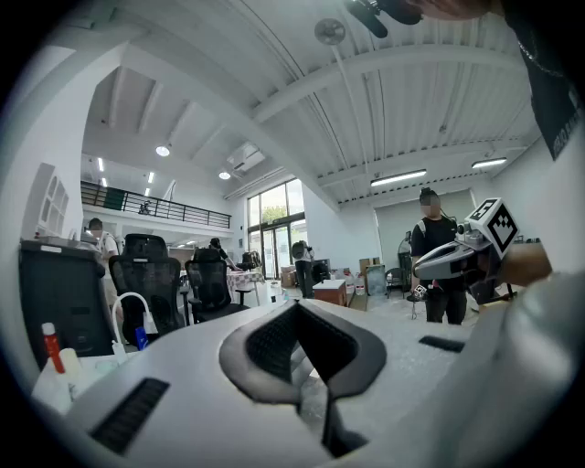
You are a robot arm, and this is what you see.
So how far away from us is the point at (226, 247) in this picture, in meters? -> 7.03 m
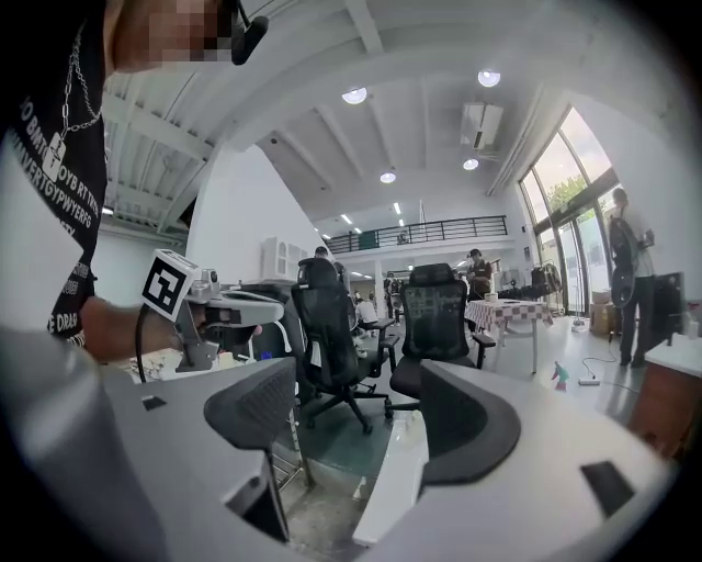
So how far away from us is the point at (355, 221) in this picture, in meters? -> 7.11 m
